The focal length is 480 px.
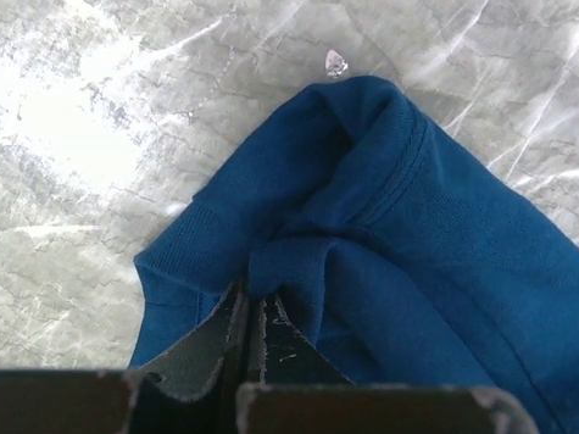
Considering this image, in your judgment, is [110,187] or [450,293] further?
[450,293]

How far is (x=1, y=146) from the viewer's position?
13.4cm

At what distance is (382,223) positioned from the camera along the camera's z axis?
6.02 inches

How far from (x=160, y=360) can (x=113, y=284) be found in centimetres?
8.0

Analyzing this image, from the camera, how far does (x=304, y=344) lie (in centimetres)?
9.3

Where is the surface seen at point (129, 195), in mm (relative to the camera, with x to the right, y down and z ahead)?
(-49, -6, 144)

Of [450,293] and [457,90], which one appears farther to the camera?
[450,293]

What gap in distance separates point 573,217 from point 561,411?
0.285ft

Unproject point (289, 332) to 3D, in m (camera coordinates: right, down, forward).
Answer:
(0.000, 0.024, 0.100)

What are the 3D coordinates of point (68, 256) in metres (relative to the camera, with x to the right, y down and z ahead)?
(-0.071, 0.013, 0.149)

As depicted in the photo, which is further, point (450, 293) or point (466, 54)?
point (450, 293)

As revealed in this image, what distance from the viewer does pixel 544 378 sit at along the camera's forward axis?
0.620ft

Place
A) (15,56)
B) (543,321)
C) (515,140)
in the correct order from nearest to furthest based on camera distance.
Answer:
(15,56)
(515,140)
(543,321)

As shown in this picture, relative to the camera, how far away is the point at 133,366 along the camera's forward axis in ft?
0.54

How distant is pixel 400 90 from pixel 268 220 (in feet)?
0.18

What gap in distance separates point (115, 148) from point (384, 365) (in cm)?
11.6

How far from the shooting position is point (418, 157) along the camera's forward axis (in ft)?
0.47

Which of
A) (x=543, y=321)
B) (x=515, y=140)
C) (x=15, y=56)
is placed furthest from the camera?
(x=543, y=321)

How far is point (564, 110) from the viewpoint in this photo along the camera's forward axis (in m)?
0.15

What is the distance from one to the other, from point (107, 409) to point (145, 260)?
12.3cm

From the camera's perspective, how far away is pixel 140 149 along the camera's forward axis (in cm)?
13.9

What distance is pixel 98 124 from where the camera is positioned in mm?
135
